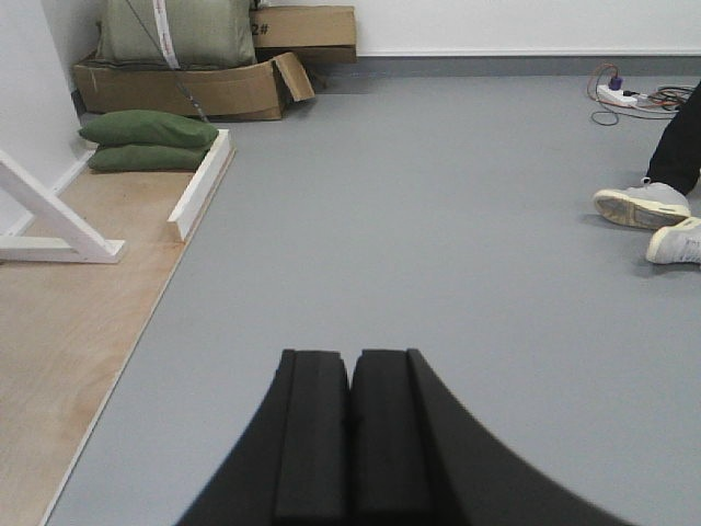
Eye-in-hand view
In this image, is the shoe at pixel (653,205) narrower than 0.6 feet? -> yes
For this image, determine the depth of the shoe at pixel (653,205). (in feet) -> 5 feet
